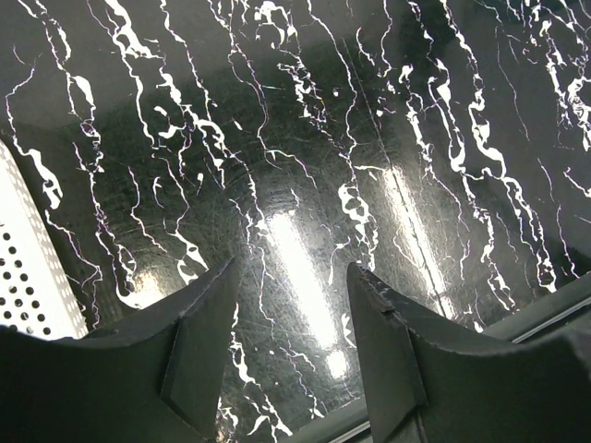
Distance, please: fingertips to the white perforated basket seen at (38, 302). I need it in inches.
Answer:
9.6 in
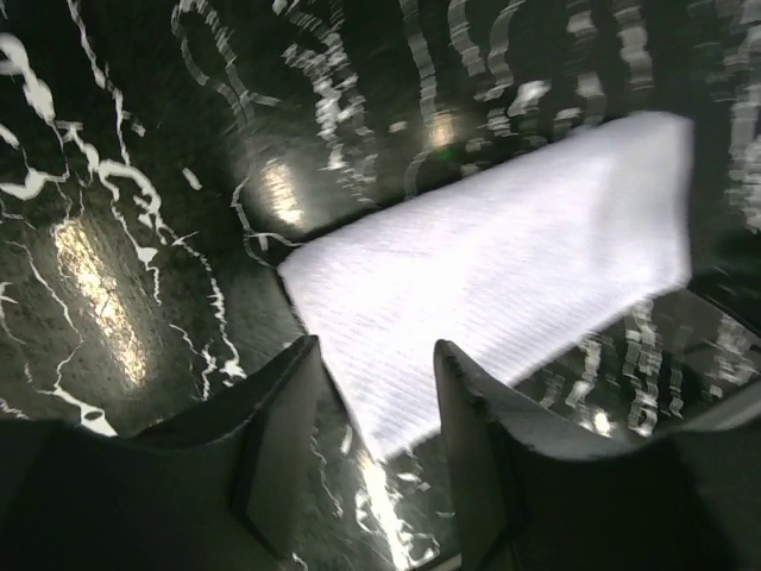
Distance, please: fingertips to the towel seen at (508, 262). I need it in inches.
Answer:
5.8 in
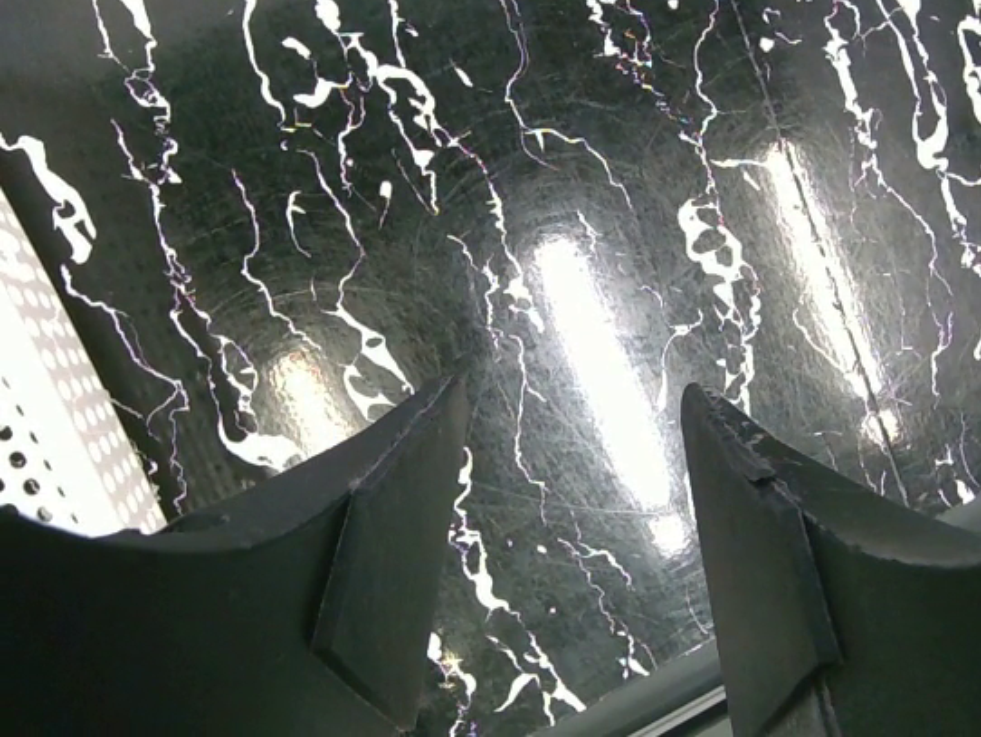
Distance, please: fingertips to the white perforated basket seen at (69, 466). I need it in inches.
Answer:
6.4 in
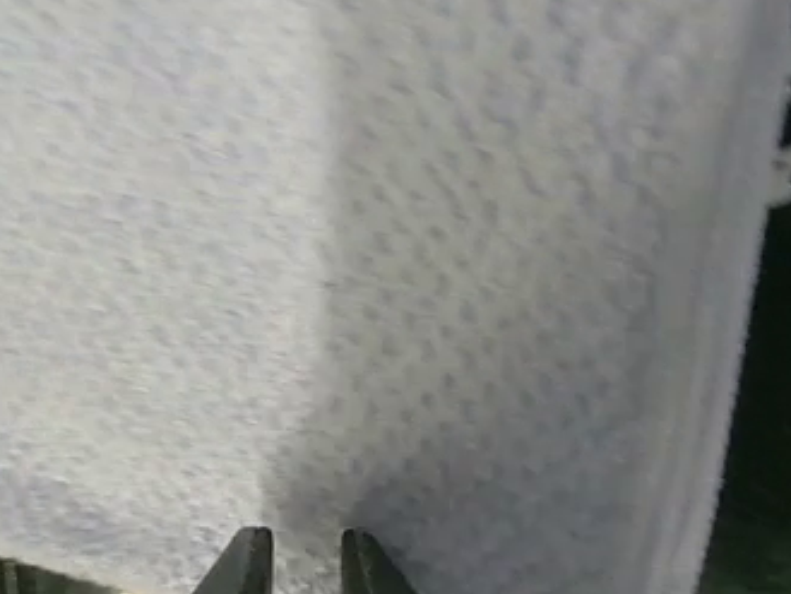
Distance, please: fingertips to the towel seen at (82, 210). I need it in inches.
Answer:
2.5 in
